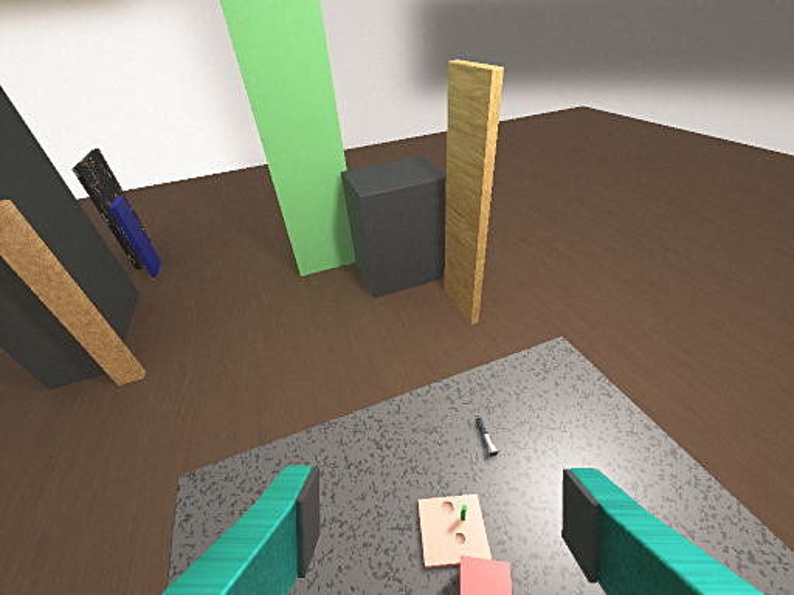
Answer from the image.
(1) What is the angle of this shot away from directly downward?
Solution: ~51 deg
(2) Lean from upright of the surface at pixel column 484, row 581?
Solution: ~90 deg
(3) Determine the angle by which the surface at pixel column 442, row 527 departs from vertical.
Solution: ~90 deg
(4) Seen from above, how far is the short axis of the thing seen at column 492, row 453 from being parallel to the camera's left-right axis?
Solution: ~9 deg
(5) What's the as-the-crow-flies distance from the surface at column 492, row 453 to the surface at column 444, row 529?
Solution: ~0.121 meters
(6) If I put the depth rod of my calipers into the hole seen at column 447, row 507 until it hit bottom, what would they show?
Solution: ~0.006 meters
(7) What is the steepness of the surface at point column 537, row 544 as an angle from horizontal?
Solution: ~0 deg
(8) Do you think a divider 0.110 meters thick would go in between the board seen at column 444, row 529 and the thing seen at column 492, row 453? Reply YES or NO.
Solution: NO
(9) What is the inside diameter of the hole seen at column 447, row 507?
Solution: ~0.016 meters
